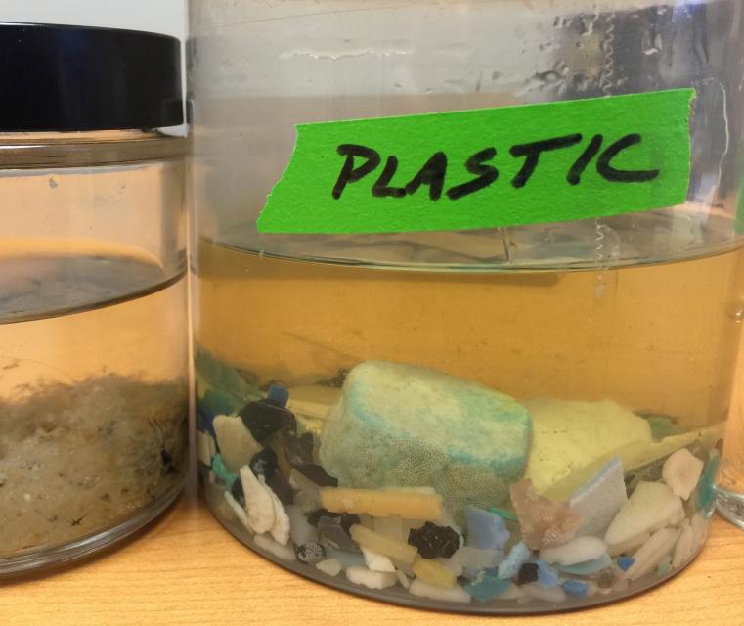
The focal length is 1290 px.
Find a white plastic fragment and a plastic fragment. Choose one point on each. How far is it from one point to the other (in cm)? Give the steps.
White plastic fragment: at (600, 499), depth ≈ 22.9 cm
Plastic fragment: at (383, 503), depth ≈ 22.8 cm
Difference across the image ≈ 3.8 cm
Depth difference = 22.9 - 22.8 = 0.1 cm
Straight-line distance = sqrt(difference across the image^2 + depth difference^2) = sqrt(3.8^2 + 0.1^2) = 3.8 cm
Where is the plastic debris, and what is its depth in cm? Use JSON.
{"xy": [425, 435], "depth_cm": 22.4}
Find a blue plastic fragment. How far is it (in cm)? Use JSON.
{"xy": [708, 486], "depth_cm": 25.1}
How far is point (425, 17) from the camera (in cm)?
22.3
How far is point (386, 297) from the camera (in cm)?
23.1
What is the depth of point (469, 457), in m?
0.22
